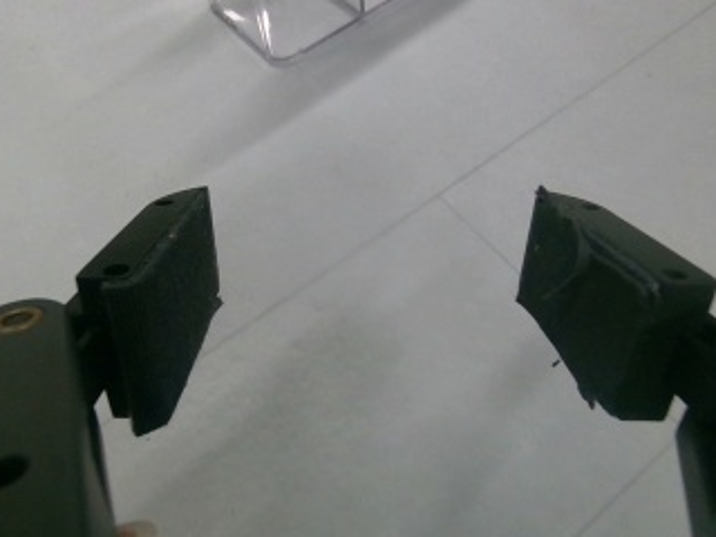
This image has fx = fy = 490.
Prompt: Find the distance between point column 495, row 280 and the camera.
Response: 14.6 cm

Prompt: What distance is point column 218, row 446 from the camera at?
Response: 12.6 cm

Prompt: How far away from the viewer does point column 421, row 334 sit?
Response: 13.9 cm

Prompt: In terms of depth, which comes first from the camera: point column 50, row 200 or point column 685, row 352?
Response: Point column 685, row 352

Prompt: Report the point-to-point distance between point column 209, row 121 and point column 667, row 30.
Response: 17.8 cm

